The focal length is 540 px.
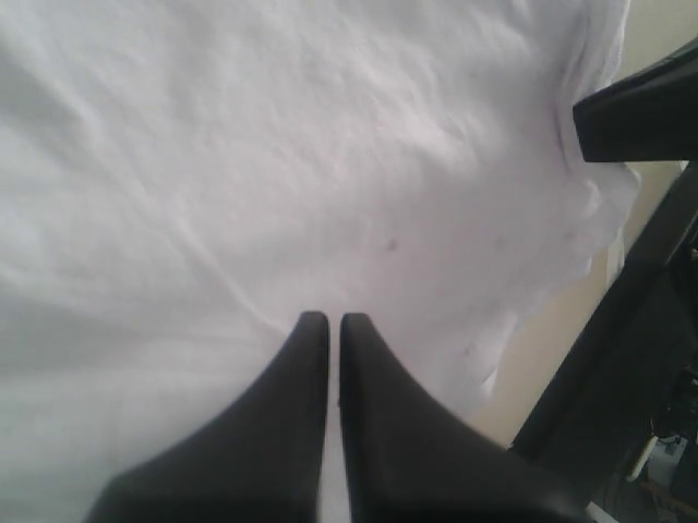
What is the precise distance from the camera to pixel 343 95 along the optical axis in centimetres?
18.7

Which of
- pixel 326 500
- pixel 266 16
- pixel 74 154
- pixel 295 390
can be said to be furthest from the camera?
pixel 326 500

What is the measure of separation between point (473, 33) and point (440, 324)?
0.406ft

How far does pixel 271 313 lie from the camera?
177mm

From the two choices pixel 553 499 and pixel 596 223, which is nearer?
pixel 553 499

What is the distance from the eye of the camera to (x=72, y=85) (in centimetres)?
13.4

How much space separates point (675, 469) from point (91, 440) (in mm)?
1405

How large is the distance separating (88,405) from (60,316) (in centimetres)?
2.6

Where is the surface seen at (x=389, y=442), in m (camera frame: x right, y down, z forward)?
(0.005, 0.025, 0.065)

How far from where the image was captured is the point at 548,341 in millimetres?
307

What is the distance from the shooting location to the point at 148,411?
155 mm

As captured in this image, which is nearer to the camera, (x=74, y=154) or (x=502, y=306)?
(x=74, y=154)

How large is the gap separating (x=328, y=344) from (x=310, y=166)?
0.095 metres

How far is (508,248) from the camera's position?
0.851 feet

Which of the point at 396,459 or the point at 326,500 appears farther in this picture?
the point at 326,500

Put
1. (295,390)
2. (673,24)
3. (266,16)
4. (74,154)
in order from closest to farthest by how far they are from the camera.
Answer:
(295,390), (74,154), (266,16), (673,24)

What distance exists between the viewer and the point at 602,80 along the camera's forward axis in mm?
291

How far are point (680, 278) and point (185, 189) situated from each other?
0.334 metres

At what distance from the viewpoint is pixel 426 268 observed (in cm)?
22.3

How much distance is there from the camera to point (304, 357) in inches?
3.62

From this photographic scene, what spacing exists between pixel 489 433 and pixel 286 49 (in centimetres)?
21.6

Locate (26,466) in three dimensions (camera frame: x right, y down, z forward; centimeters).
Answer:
(-8.0, 5.8, 13.6)

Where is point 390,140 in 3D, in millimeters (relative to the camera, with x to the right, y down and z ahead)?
(17, -37, 202)
